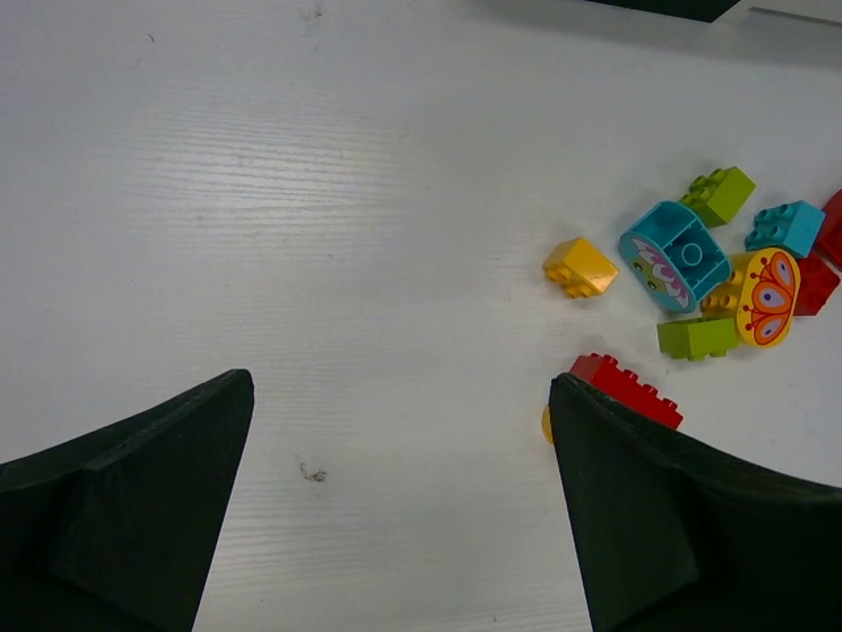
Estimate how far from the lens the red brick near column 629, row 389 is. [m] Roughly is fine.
0.30 m
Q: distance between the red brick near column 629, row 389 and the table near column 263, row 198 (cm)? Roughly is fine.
24 cm
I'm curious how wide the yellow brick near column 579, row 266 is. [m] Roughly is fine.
0.04 m
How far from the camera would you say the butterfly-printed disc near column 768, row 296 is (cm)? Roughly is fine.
31 cm
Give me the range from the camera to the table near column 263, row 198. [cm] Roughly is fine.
30 cm
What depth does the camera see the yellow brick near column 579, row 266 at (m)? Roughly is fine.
0.29 m
